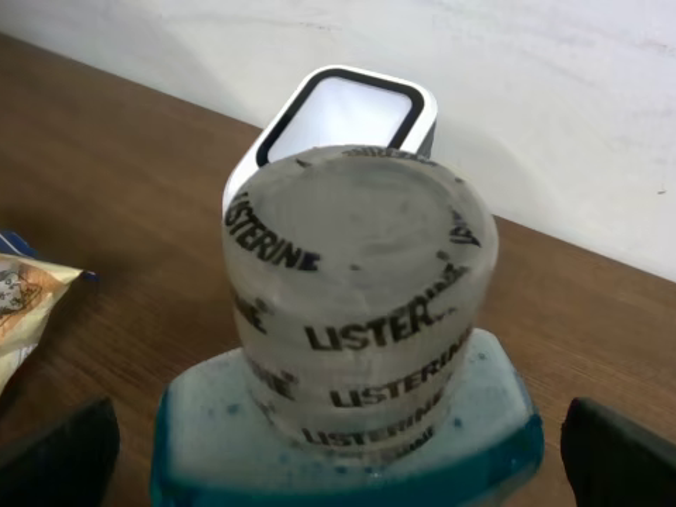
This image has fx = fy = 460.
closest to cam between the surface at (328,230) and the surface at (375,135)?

The surface at (328,230)

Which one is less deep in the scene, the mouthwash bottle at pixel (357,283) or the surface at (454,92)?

The mouthwash bottle at pixel (357,283)

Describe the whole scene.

A bottle with teal-blue liquid and a cap wrapped in clear plastic printed with the word LISTERINE is seen from above on a brown wooden surface. Behind it is a white object with a black-rimmed, rounded rectangular face, and a pale wall runs across the back. A crinkled packet pokes in from the left, and dark, blurry gripper fingers show at the bottom corners.

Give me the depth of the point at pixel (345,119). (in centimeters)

26.4 cm

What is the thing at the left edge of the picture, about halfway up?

It looks like part of a crinkled, cream-coloured packet or wrapper with some blue on it.

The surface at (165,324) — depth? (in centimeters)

25.6 cm

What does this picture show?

A sealed Listerine bottle stands on a dark brown wooden surface by a white wall, with a white object behind it and part of a wrapper to the left.

